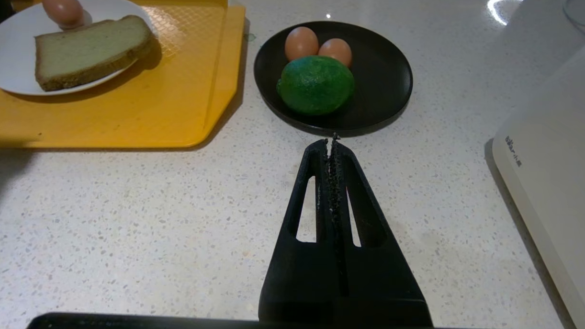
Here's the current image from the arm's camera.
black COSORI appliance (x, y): No black COSORI appliance visible
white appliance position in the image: (559,186)
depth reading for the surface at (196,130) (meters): 0.354
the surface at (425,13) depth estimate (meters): 0.495
